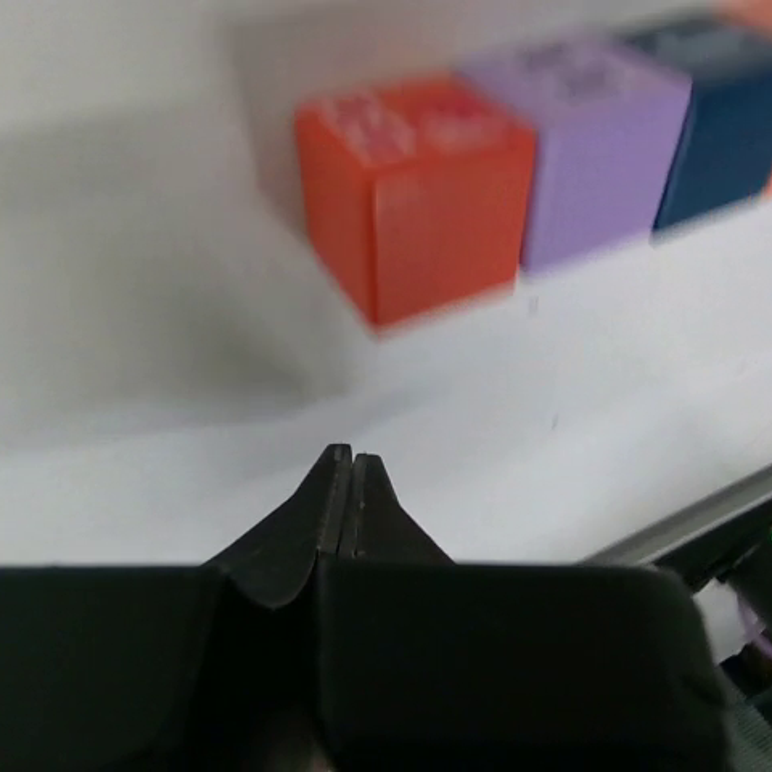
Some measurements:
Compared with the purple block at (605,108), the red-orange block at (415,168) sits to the left in the photo.
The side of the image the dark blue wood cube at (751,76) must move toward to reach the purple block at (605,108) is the left.
